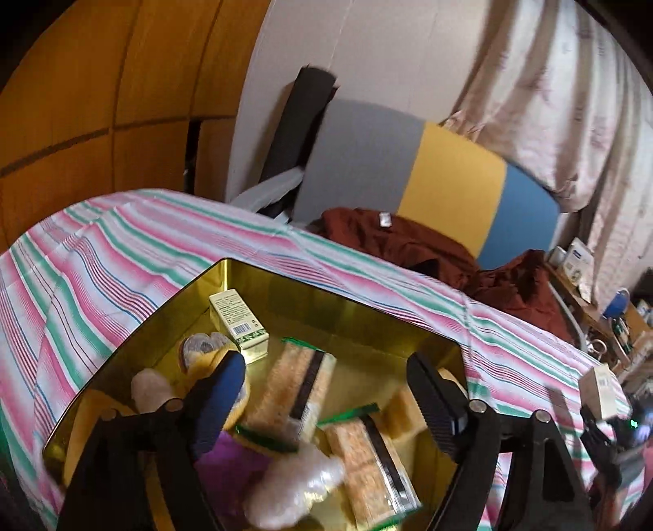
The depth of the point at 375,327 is 252 millimetres.
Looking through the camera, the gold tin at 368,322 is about 252 millimetres away.
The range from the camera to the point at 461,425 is 62 millimetres.
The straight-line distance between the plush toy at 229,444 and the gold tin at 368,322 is 174 millimetres.
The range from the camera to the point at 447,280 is 778 millimetres.
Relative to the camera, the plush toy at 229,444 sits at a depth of 130 millimetres.
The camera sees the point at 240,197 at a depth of 566 millimetres.
